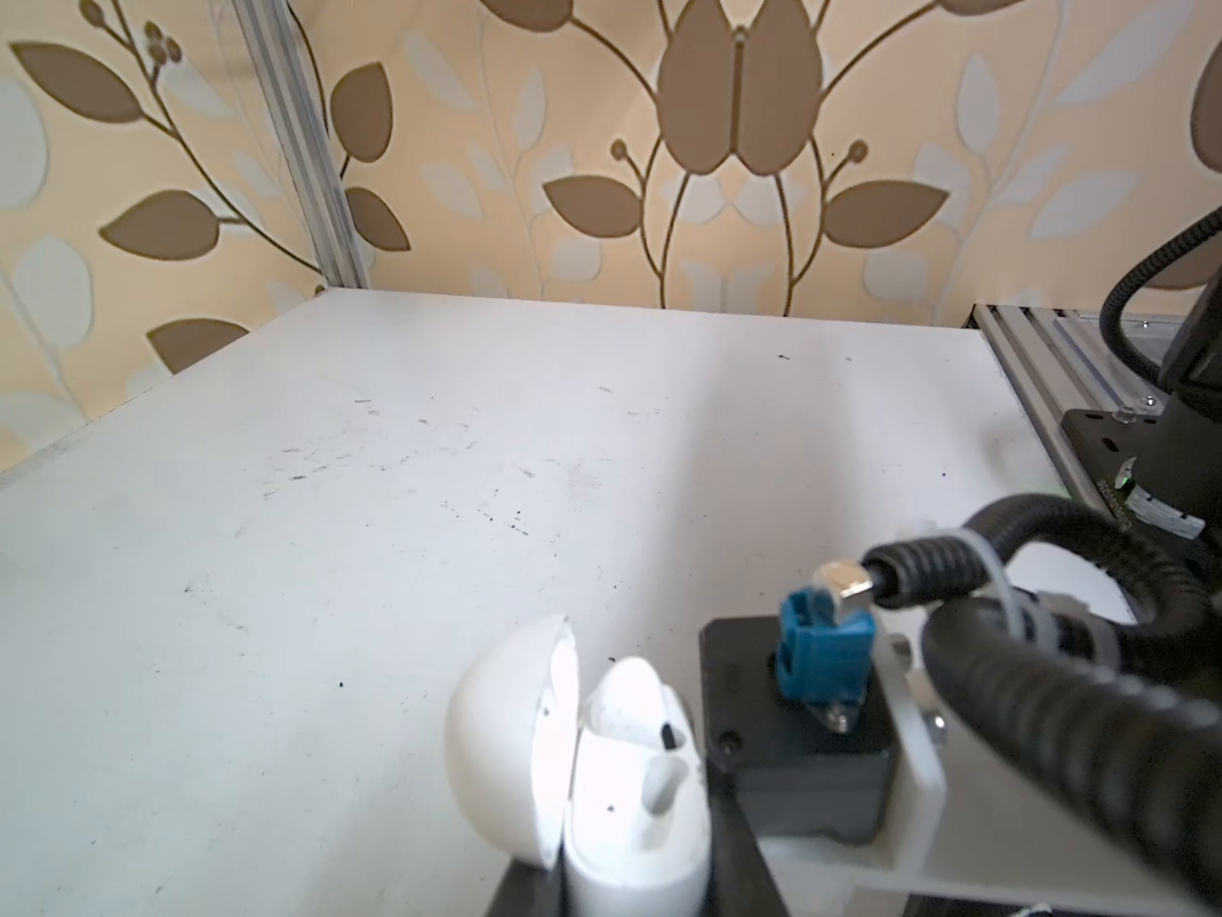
The width across the lid @ (x=513, y=704) works out to 2 cm.
The image puts the lid @ (x=513, y=704) at a depth of 8 cm.
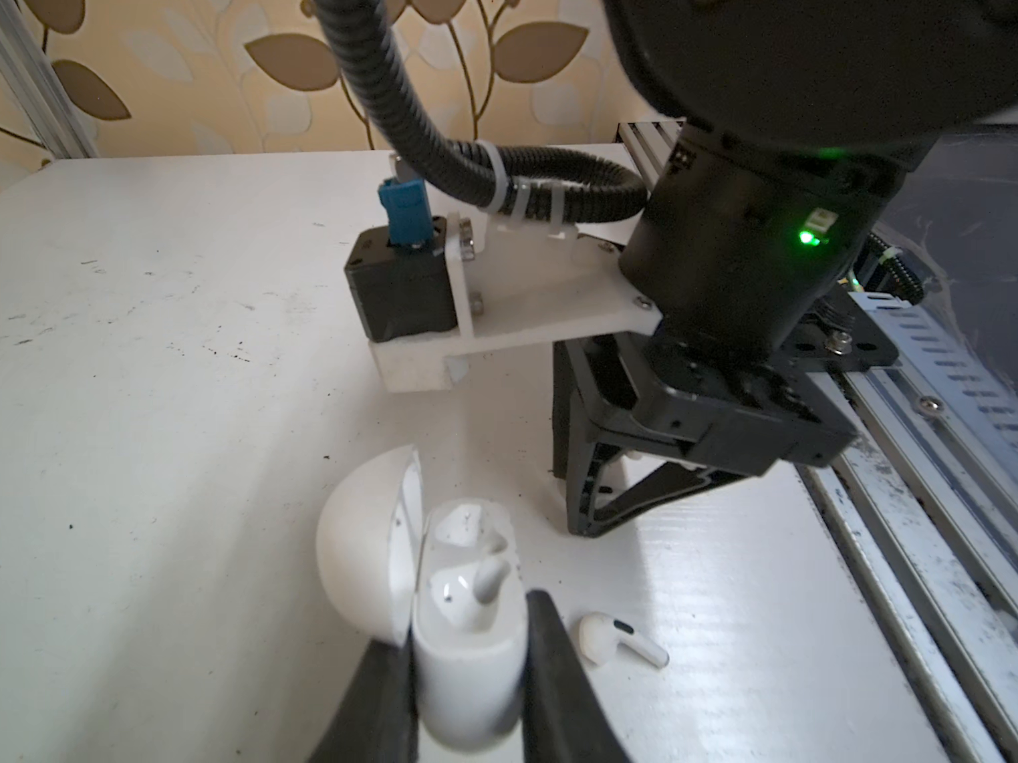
The image puts the lid @ (x=372, y=514) at a depth of 8 cm.
